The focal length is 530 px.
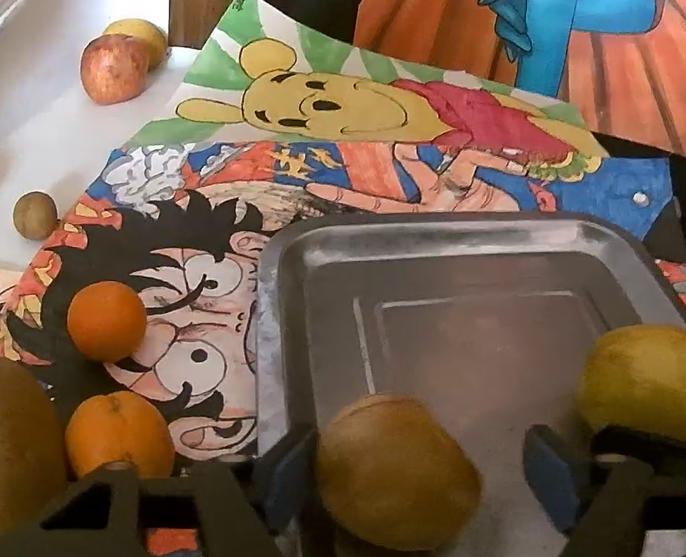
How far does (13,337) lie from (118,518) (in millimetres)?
171

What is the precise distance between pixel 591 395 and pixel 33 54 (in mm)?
463

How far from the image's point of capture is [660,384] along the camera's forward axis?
0.148 m

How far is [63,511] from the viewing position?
78 millimetres

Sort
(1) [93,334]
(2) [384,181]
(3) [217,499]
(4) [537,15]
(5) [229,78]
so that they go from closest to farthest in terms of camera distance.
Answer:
1. (3) [217,499]
2. (1) [93,334]
3. (2) [384,181]
4. (5) [229,78]
5. (4) [537,15]

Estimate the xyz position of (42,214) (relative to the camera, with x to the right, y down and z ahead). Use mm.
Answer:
(-164, -36, 249)

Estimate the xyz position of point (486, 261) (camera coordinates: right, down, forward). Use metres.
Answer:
(0.073, -0.009, 0.262)

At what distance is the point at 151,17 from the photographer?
467 mm

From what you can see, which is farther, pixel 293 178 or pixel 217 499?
pixel 293 178

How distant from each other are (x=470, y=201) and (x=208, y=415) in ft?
0.619

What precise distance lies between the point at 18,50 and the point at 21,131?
0.068 m

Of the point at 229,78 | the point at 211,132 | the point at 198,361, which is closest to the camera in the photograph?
the point at 198,361

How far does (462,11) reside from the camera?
632 mm

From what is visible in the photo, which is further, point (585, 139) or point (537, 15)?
point (537, 15)

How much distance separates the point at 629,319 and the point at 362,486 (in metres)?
0.179

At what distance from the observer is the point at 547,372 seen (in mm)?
209

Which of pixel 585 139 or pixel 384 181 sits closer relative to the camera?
pixel 384 181

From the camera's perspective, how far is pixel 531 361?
214 mm

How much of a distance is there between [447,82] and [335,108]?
0.140 meters

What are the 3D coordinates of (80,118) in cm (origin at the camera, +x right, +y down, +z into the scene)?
(-21.8, -13.1, 37.7)

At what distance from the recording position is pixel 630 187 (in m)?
0.295

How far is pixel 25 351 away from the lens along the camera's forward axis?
0.643ft

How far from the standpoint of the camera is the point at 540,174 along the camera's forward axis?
301 mm
